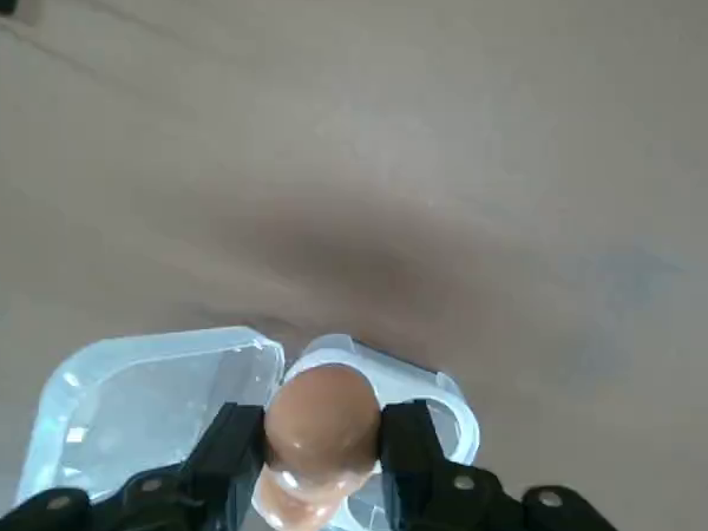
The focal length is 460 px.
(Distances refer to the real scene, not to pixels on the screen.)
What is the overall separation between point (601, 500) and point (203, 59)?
332 millimetres

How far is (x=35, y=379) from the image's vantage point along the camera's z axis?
0.270 meters

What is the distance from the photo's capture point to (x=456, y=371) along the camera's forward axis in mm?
255

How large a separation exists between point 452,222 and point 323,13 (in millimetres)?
123

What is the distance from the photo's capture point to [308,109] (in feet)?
0.773

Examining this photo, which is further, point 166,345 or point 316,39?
point 316,39

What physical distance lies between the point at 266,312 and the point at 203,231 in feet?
0.182

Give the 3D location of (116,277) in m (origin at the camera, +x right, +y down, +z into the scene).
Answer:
(-0.134, 0.007, 0.256)

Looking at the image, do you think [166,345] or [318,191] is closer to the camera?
[166,345]

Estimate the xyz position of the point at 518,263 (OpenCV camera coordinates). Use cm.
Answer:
(8.8, -0.1, 24.3)

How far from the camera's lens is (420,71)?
22.9 centimetres

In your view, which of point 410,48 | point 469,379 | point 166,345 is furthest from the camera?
point 469,379

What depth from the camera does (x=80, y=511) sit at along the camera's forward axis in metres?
0.087

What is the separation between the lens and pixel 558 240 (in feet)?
0.786

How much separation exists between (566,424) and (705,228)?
127 mm

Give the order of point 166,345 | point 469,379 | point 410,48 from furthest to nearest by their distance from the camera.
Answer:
point 469,379 → point 410,48 → point 166,345

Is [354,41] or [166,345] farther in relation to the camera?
[354,41]

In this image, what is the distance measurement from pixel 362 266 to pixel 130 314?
0.136 meters

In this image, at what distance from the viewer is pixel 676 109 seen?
8.89 inches

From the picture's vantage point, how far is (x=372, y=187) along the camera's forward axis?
0.789ft

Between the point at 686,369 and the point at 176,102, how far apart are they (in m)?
0.310

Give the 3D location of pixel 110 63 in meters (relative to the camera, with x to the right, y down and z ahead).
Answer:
(-0.126, -0.105, 0.237)

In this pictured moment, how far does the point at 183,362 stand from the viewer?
0.672ft
